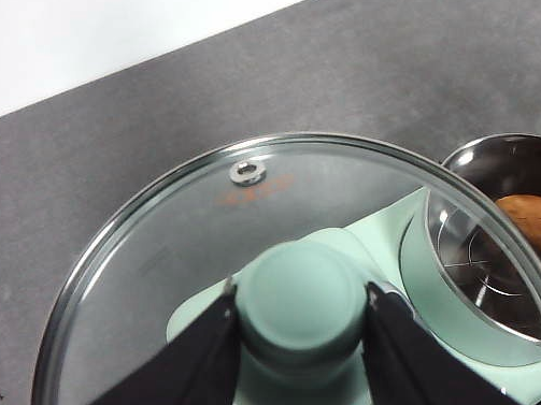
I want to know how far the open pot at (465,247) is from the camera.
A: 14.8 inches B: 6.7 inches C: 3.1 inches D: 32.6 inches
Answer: A
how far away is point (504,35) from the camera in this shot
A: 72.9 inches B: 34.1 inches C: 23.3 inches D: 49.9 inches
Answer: C
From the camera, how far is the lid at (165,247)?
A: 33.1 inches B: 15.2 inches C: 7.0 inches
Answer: C
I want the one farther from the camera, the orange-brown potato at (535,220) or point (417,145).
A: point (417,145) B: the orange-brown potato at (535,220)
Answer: A
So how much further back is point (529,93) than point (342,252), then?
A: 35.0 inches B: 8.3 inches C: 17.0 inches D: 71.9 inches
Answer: C
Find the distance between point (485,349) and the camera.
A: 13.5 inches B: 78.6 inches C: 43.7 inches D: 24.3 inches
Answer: A
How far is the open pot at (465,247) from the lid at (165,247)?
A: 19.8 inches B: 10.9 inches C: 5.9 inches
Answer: B
